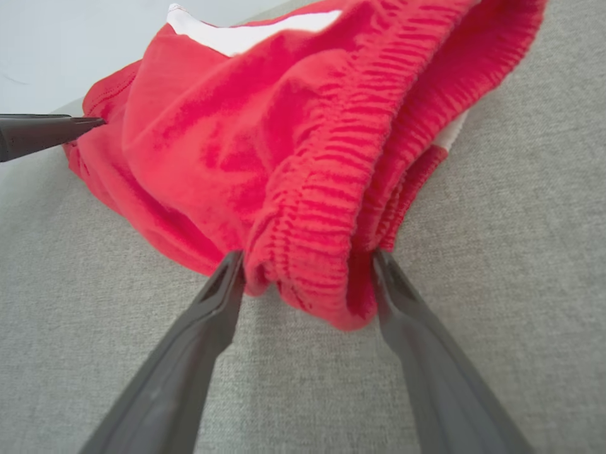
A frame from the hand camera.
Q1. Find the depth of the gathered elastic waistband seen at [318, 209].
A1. Around 8.0 centimetres

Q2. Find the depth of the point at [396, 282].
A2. Around 8.7 centimetres

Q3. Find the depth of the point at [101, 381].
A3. Around 13.5 centimetres

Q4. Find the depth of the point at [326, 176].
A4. Around 8.0 centimetres

